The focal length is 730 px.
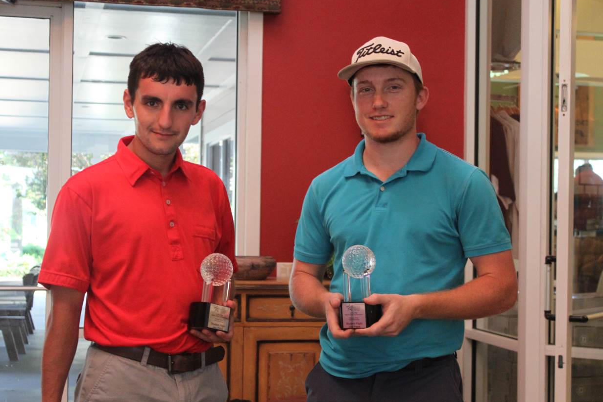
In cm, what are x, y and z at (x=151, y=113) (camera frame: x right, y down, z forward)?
(-37, -22, 179)

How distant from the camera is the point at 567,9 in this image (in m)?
3.01

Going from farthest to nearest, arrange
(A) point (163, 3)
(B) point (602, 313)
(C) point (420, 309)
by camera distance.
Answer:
(A) point (163, 3) > (B) point (602, 313) > (C) point (420, 309)

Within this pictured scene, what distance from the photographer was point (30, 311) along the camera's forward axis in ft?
12.8

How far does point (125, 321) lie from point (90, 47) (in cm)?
292

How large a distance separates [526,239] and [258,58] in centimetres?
175

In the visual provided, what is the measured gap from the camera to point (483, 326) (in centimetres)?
412

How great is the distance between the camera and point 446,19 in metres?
4.32

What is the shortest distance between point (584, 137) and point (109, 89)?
266 cm

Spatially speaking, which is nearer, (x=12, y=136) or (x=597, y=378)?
(x=597, y=378)

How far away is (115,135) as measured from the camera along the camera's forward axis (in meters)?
4.17

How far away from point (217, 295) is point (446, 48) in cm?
288

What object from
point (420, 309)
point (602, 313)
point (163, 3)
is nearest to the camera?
point (420, 309)

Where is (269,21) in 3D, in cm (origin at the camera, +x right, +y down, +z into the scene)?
(-18, -102, 411)

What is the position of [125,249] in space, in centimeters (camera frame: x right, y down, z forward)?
(-42, 12, 172)

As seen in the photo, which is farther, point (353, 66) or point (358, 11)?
point (358, 11)

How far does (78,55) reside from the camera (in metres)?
4.21

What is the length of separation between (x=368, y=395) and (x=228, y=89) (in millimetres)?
2932

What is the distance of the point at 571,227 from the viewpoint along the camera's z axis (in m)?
3.02

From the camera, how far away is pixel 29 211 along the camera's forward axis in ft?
12.9

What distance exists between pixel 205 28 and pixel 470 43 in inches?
61.3

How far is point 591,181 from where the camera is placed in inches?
125

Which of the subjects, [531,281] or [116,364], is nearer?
[116,364]
